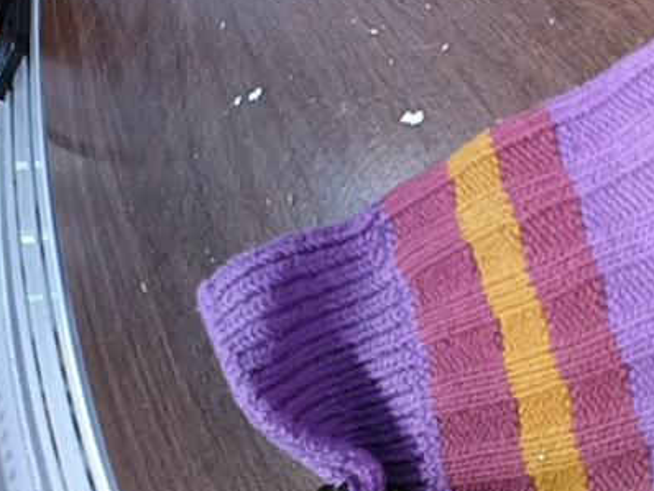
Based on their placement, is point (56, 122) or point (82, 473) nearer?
point (82, 473)

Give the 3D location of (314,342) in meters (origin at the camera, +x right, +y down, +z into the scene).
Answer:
(-0.002, 0.017, 0.098)

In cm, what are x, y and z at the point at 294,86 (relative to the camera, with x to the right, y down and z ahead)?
(-0.8, -3.8, 12.8)

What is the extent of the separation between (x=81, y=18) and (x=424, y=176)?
8.97 inches

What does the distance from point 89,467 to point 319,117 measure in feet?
0.511

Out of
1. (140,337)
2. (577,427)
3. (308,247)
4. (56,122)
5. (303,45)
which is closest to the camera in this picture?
(577,427)

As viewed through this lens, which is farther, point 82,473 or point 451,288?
point 82,473

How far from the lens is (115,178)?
0.187 m

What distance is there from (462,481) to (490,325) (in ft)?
0.088

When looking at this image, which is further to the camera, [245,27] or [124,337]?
[124,337]

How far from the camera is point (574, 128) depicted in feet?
0.249

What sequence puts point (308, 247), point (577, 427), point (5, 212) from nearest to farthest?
point (577, 427) < point (308, 247) < point (5, 212)

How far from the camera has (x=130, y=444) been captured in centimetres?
16.5

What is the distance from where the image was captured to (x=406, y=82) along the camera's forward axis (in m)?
0.106

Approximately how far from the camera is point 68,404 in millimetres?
201

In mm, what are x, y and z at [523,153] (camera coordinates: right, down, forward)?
(30, -14, 81)

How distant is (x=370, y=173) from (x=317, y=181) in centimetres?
1.4

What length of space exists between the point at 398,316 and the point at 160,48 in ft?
0.440

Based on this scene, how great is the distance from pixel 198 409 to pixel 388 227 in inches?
3.08

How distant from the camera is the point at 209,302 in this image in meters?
0.097

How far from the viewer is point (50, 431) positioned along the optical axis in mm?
213

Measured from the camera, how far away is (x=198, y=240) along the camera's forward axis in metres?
0.148

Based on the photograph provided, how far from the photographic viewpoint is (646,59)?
68 mm
